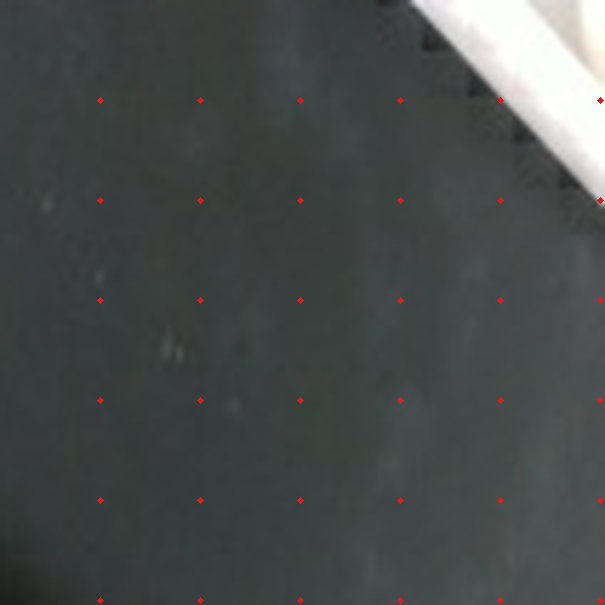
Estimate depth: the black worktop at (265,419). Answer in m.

0.186 meters

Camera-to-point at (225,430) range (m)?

0.185 meters

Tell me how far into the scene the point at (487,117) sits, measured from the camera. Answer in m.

0.187 meters

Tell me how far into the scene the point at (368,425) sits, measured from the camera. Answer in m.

0.190 meters

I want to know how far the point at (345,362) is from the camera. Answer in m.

0.188 meters

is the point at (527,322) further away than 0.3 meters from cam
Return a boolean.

false

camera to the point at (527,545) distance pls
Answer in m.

0.198 meters

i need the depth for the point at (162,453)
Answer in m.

0.184 meters

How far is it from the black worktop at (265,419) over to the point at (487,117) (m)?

0.058 meters

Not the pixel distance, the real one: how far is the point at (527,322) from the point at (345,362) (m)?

0.040 meters

